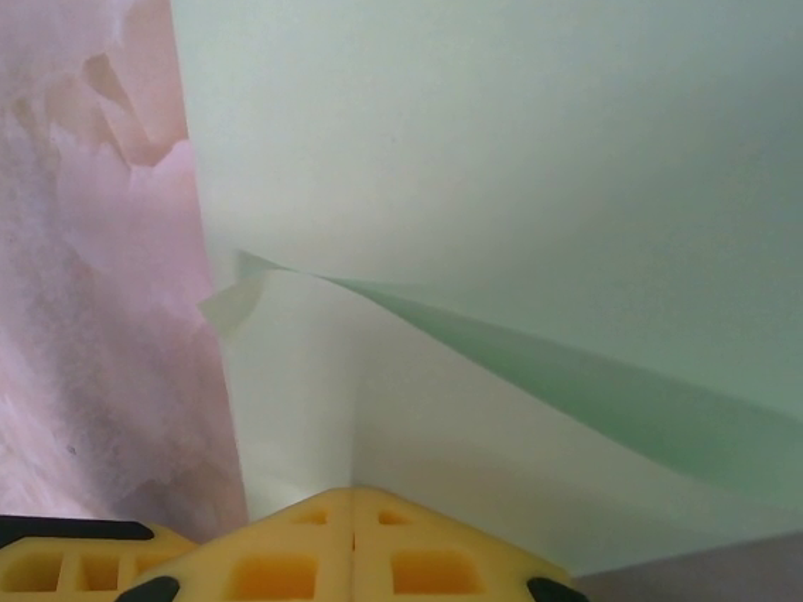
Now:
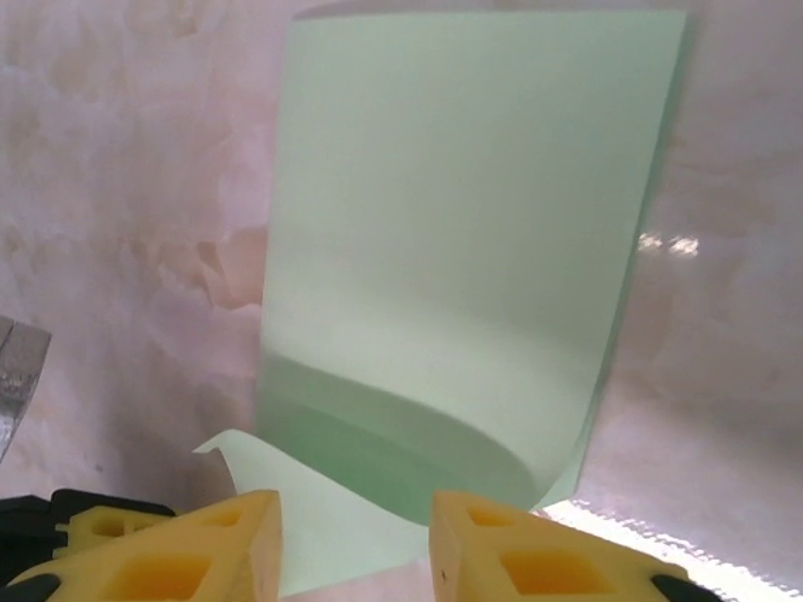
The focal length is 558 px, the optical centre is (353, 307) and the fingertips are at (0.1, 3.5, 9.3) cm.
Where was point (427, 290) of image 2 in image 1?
out of view
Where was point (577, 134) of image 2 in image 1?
out of view
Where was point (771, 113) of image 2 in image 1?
out of view
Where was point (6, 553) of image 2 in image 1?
out of view
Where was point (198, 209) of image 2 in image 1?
[71, 2]
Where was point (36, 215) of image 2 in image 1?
out of view
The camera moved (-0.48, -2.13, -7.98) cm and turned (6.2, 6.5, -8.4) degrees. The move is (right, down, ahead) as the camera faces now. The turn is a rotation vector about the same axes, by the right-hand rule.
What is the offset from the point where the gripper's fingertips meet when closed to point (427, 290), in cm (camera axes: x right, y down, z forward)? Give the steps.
Match in image 1: out of view, so can't triangulate
Estimated depth ≈ 13.8 cm
Right of the camera = (x − centre x) × depth / focal length = (427 − 353) × 13.8 / 558 = 1.8 cm
Down from the camera = (y − centre y) × depth / focal length = (290 − 307) × 13.8 / 558 = -0.4 cm
Offset = (right, down, depth) − fingertips = (1.8, -0.4, 13.8) − (0.1, 3.5, 9.3) = (1.7, -3.9, 4.5) cm
Between the fingers? no
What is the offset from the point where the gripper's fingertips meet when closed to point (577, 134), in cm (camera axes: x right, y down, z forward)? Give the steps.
Match in image 1: out of view, so can't triangulate
Estimated depth ≈ 11.5 cm
Right of the camera = (x − centre x) × depth / focal length = (577 − 353) × 11.5 / 558 = 4.6 cm
Down from the camera = (y − centre y) × depth / focal length = (134 − 307) × 11.5 / 558 = -3.6 cm
Offset = (right, down, depth) − fingertips = (4.6, -3.6, 11.5) − (0.1, 3.5, 9.3) = (4.5, -7.1, 2.2) cm
Between the fingers? no
